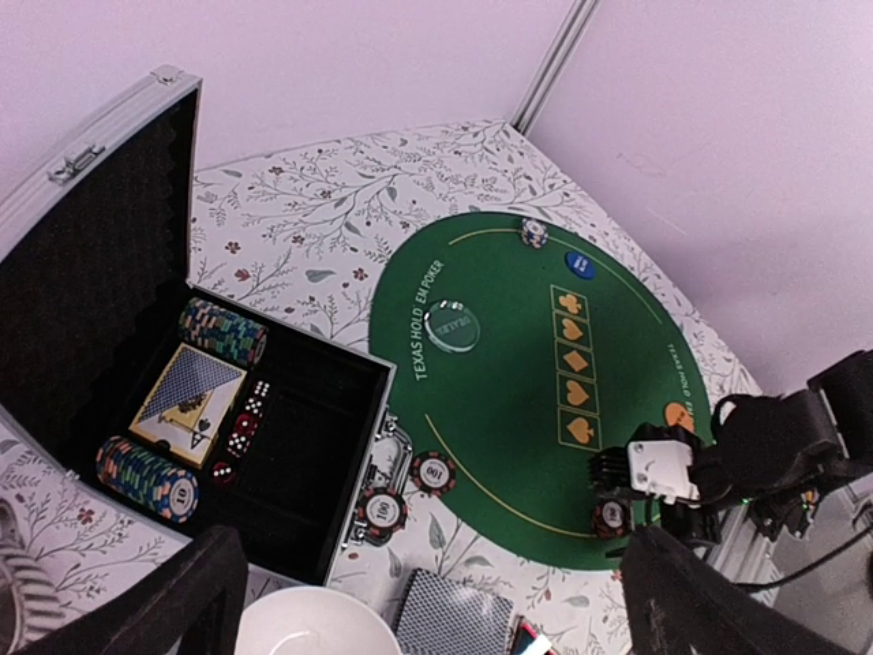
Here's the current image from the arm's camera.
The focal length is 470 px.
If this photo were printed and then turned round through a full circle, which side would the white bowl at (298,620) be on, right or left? left
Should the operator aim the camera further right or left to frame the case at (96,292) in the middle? left
